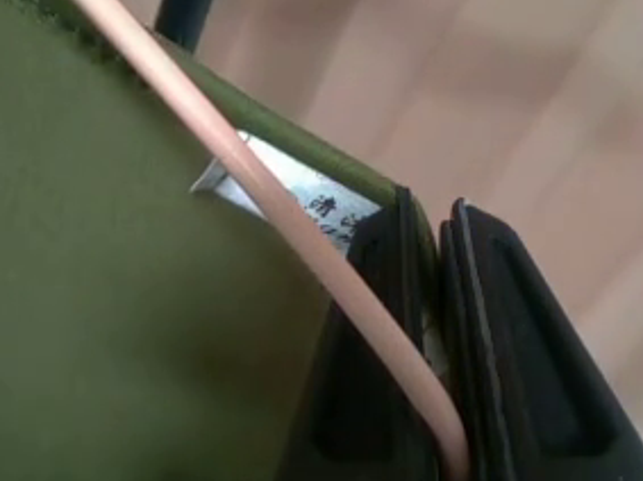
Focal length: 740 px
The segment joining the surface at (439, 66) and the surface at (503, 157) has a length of 12.9 centimeters.
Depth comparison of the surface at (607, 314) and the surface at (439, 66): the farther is the surface at (607, 314).
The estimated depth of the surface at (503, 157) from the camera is 77.2 centimeters.
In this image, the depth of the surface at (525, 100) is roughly 73.3 centimeters.
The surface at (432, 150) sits 76.2 centimeters from the camera.
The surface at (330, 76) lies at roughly 70.0 centimeters from the camera.
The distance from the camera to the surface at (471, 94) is 73.0 centimeters.
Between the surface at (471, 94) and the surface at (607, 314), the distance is 32.8 centimeters.
